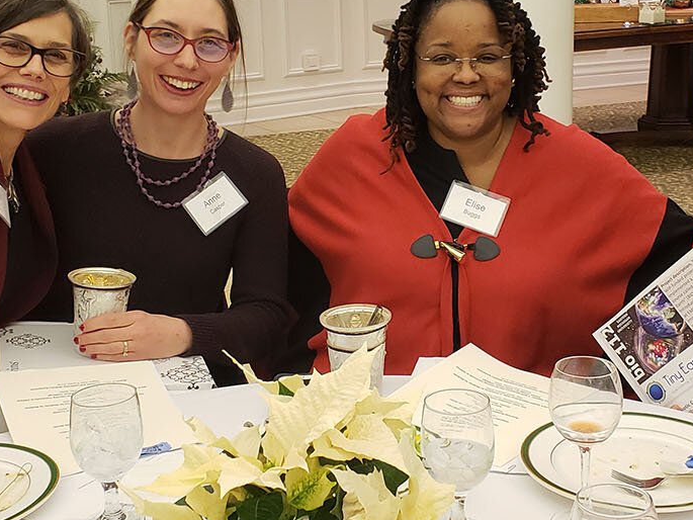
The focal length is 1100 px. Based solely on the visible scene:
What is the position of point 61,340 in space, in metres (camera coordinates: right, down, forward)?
(-0.52, 0.14, 2.06)

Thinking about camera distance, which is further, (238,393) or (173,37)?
(173,37)

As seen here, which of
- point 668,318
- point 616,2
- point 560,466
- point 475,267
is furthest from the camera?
point 616,2

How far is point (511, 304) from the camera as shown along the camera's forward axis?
2.19m

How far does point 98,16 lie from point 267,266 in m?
5.71

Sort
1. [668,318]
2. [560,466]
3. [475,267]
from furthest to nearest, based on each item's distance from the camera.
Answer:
[475,267]
[668,318]
[560,466]

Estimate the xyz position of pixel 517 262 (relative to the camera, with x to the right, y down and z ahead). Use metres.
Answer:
(0.34, 0.00, 2.20)

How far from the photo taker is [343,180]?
2.34 m

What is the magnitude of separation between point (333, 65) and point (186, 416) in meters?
7.03

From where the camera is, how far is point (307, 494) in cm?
93

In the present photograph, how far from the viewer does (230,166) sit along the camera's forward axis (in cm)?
231

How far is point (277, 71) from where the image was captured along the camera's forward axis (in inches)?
325

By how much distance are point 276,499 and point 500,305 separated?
1.31 metres

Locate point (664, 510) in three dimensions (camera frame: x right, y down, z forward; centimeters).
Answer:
(40, 31, 139)

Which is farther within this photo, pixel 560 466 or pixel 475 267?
pixel 475 267

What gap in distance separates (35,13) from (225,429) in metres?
0.93

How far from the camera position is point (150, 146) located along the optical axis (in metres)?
2.31

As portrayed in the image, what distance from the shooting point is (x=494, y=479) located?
1.52 meters

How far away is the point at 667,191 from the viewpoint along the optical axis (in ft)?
20.0

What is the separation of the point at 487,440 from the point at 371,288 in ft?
3.32

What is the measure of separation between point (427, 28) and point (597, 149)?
44 cm

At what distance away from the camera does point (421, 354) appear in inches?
87.7

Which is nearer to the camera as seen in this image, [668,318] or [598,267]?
[668,318]
